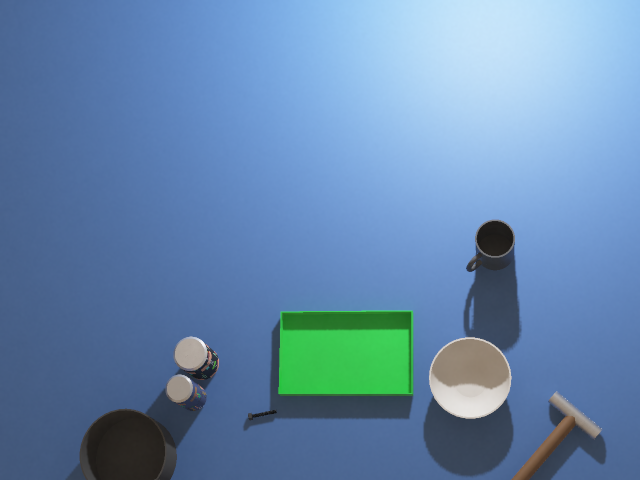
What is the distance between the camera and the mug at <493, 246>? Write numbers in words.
Nine feet
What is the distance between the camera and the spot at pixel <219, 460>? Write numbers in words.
Nine feet
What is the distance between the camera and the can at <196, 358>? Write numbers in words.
Eight feet
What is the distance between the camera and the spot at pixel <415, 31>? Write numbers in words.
Nine feet
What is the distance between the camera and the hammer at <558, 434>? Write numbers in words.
Eight feet
